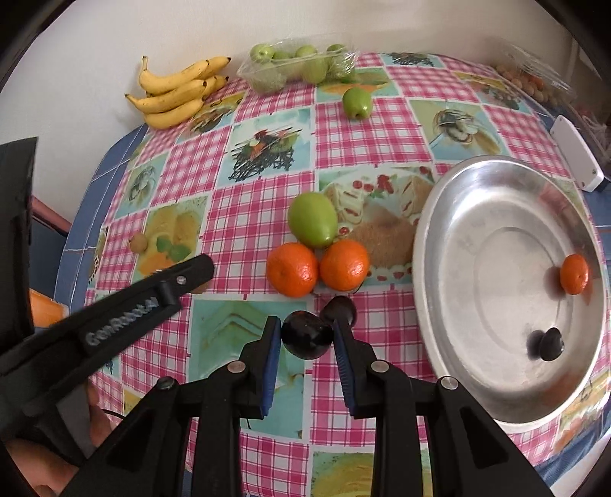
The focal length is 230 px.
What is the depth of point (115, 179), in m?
0.375
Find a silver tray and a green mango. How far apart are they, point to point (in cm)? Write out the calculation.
Silver tray: at (451, 237), depth ≈ 16.6 cm
Green mango: at (312, 219), depth ≈ 16.9 cm
Gap across the image ≈ 11.6 cm
Depth gap = 16.9 - 16.6 = 0.3 cm
Straight-line distance = √(gap across the image² + depth gap²) = √(11.6² + 0.3²) = 11.6 cm
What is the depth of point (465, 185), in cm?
15.9
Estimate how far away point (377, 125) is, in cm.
22.8
